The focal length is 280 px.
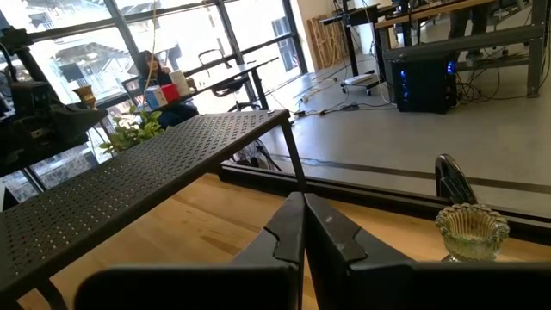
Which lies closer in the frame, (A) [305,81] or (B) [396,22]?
(B) [396,22]

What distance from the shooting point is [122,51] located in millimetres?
3115

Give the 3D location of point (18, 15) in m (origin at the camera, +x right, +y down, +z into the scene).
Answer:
(-2.373, -1.274, 2.522)

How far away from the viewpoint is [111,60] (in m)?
3.04

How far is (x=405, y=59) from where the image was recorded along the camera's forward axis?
99.49 inches

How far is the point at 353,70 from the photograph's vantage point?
3820mm

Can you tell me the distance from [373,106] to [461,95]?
2.714 ft

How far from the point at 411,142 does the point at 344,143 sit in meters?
0.56

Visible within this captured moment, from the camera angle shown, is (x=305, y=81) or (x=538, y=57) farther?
(x=305, y=81)

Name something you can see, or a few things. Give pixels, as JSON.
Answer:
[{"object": "clear glass holder", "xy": [471, 232]}]

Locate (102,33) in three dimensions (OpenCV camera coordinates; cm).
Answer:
(-189.8, -131.1, 296.3)

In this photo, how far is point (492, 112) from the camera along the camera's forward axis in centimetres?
224.5

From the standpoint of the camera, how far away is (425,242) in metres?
0.29

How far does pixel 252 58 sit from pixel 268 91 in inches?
22.77

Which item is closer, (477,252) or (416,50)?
(477,252)

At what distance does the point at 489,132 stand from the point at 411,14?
110.0cm

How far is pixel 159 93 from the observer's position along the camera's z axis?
2218 millimetres

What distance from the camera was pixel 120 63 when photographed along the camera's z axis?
3.11 meters
